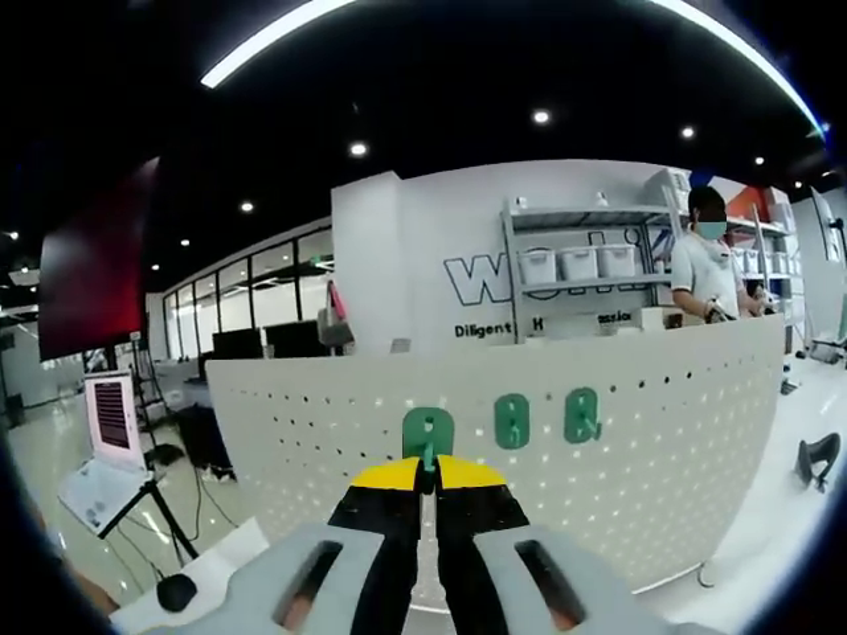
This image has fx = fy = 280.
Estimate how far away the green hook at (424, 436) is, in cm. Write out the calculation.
Real size ≈ 2.4 cm
Edges: (402, 436), (453, 436)
Apparent size = 453 − 402 = 51 px
Depth = focal length × real size / apparent size = 280 × 2.4 / 51 = 13.2 cm
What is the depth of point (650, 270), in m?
2.086
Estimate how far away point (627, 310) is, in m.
2.177
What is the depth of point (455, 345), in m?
2.631
